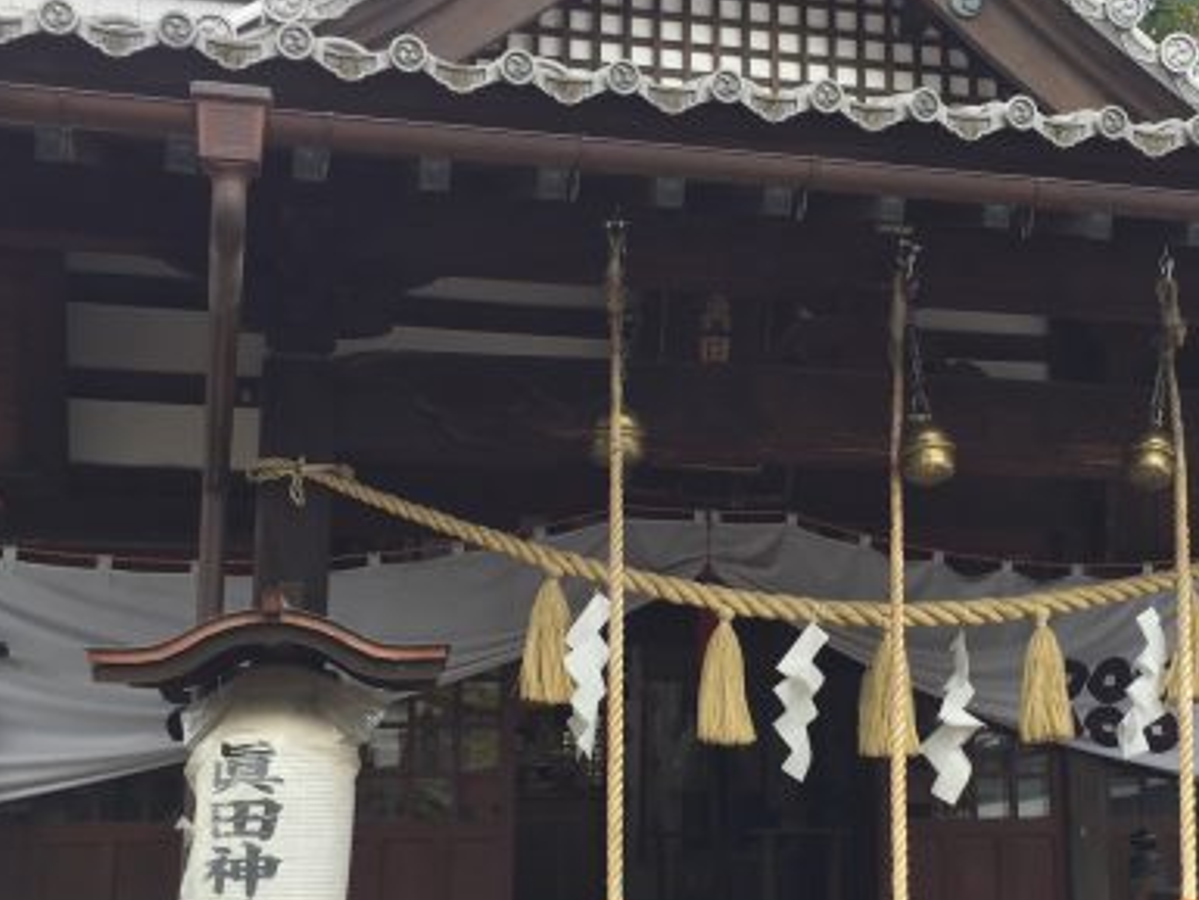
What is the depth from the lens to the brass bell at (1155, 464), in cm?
605.1
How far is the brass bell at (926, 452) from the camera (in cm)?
577.3
